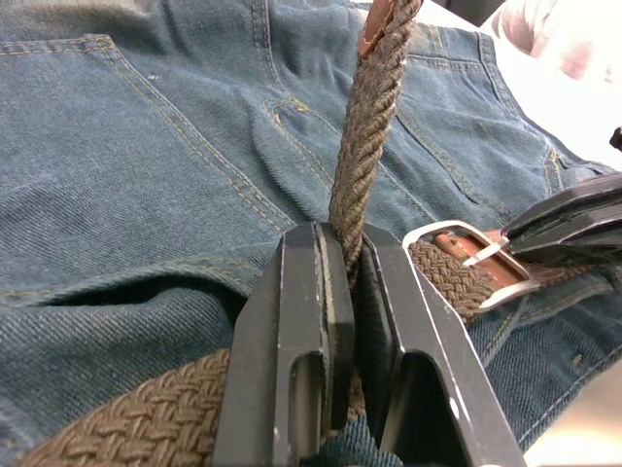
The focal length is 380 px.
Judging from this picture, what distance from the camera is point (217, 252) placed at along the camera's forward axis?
0.14 metres

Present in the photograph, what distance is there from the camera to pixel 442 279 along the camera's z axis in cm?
12.9

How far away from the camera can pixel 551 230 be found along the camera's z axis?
6.12 inches

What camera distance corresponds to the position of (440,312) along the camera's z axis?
0.208 ft

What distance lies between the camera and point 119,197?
0.14 m

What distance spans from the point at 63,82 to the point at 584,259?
25.1 cm

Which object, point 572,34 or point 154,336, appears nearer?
point 154,336

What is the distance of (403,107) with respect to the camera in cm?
28.4

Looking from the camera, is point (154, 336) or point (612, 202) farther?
point (612, 202)

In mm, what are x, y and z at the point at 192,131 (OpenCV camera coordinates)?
(-58, -50, 189)

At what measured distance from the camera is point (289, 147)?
0.20 m

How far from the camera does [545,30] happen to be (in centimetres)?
75.4

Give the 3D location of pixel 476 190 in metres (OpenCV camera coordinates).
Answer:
(0.104, -0.026, 0.235)

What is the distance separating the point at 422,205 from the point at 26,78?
20.3 cm

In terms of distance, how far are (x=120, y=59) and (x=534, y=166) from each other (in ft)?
0.94

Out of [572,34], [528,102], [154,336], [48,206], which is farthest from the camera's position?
[572,34]

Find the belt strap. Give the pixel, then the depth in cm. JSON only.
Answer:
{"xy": [364, 146], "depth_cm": 7.3}
